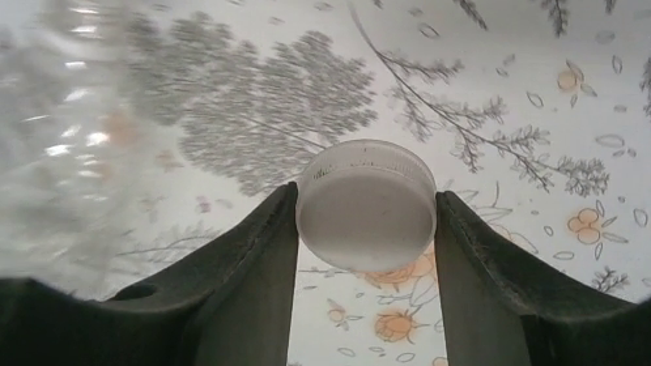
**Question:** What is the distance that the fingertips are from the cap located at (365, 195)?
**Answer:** 0.6 in

